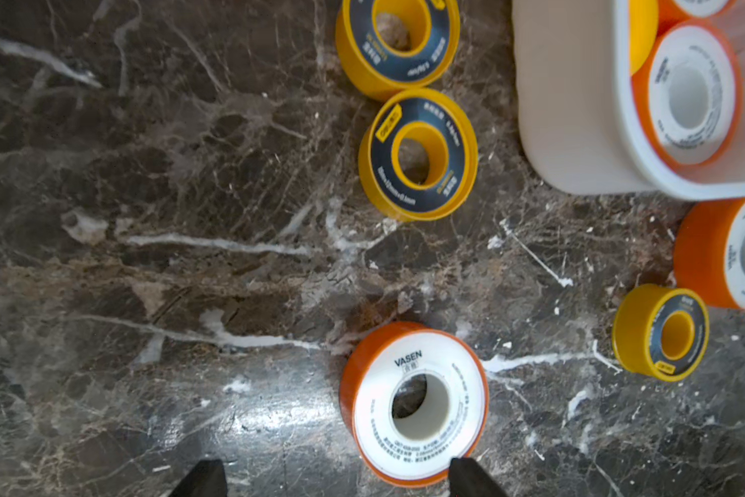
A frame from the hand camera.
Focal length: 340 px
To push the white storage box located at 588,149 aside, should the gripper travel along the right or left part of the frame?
right
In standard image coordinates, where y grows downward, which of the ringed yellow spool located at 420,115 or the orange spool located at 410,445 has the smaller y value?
the ringed yellow spool
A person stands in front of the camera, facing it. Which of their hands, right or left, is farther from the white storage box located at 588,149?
right
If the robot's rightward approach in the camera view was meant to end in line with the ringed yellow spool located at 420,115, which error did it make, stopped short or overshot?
stopped short
